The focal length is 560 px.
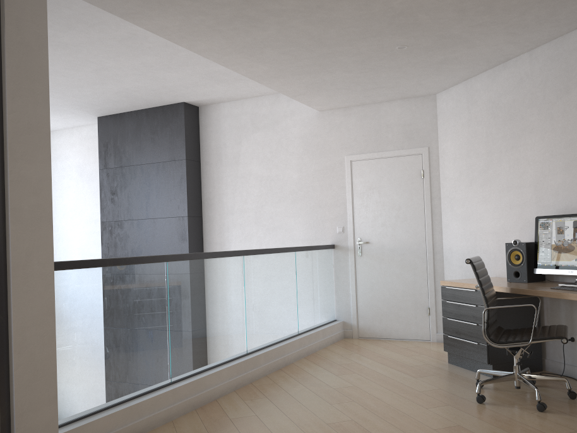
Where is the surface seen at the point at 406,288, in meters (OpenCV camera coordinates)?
(1.32, 0.81, 6.20)

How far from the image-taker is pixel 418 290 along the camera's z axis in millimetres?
6136

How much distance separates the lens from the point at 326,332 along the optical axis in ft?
20.0

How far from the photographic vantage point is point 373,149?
641 cm

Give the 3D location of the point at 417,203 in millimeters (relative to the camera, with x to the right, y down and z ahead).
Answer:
(1429, -143, 6167)

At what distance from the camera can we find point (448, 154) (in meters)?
5.90

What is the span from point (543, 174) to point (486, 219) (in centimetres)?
83

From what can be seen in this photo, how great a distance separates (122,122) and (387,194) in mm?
3821

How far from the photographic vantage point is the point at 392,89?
230 inches

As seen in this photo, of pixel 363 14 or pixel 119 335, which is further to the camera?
pixel 363 14

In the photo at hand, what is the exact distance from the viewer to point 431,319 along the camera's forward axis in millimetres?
6058

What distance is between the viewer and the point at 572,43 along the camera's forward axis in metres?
4.31

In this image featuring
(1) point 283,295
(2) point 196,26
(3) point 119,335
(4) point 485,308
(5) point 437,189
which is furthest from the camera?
(5) point 437,189

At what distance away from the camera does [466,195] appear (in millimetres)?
5623

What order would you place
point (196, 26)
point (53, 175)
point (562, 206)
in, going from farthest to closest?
point (53, 175)
point (562, 206)
point (196, 26)

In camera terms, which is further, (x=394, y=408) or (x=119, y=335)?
(x=394, y=408)

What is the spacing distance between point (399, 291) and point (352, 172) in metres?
1.47

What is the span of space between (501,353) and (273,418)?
200 cm

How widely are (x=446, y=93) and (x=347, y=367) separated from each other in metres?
3.04

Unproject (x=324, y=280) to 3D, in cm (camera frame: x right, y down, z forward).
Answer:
(41, 73, 635)

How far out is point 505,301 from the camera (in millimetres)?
4503

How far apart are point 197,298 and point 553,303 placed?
9.43ft

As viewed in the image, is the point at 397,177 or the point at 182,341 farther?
the point at 397,177
